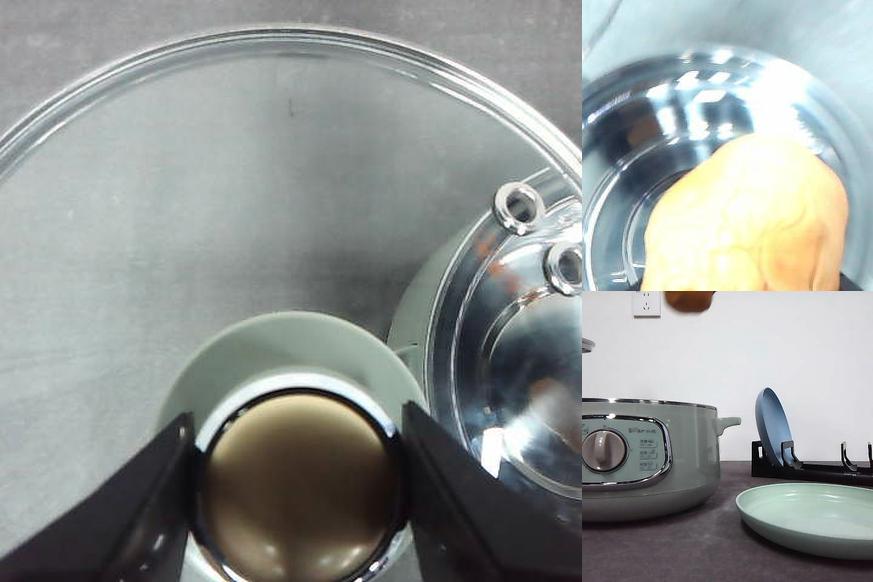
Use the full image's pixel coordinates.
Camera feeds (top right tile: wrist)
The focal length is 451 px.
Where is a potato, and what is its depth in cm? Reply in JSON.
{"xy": [745, 261], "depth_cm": 9.5}
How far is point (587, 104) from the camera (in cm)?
31.9
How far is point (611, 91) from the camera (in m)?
0.322
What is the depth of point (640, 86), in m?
0.332
